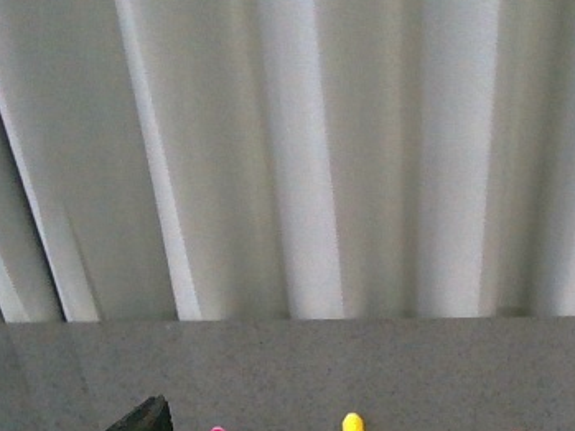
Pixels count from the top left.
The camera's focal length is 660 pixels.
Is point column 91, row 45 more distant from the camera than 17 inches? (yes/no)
Yes.
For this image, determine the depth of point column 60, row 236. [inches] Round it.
26 inches.
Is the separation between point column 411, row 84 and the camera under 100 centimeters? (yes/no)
Yes.
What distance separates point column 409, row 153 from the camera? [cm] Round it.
63 centimeters.
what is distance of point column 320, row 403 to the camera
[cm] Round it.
54 centimeters.
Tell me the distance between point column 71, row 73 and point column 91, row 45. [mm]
30 millimeters.
